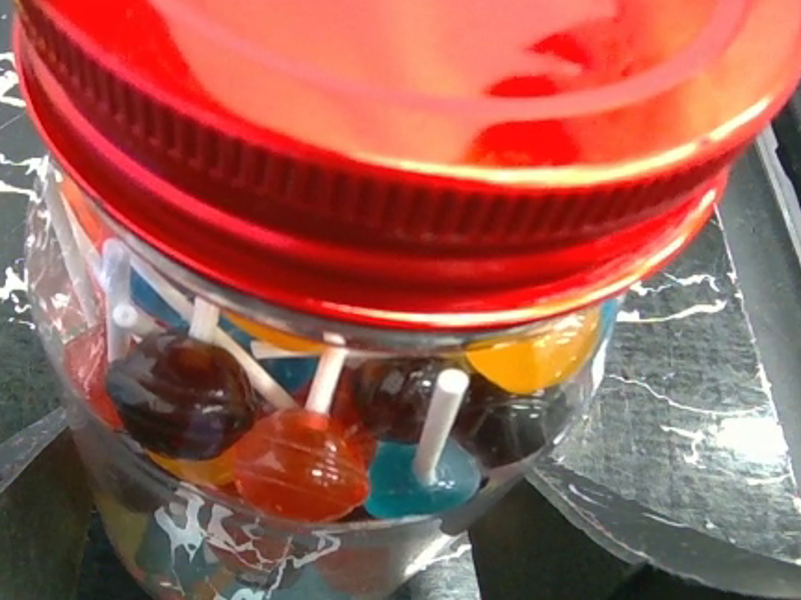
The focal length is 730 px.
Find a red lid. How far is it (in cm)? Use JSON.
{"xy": [381, 104], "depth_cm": 4.8}
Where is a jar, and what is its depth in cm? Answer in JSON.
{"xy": [361, 181], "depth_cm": 4.7}
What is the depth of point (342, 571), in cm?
10.3
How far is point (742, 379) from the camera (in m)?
0.200
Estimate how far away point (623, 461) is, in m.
0.183
